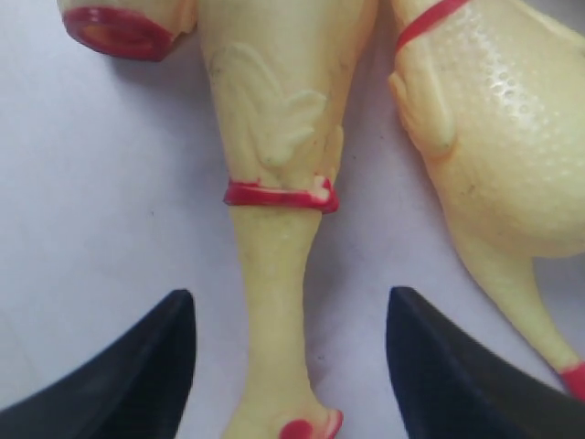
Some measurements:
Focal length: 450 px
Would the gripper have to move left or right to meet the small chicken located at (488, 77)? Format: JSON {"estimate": "right"}
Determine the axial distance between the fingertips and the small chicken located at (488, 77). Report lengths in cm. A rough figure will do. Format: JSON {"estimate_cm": 9}
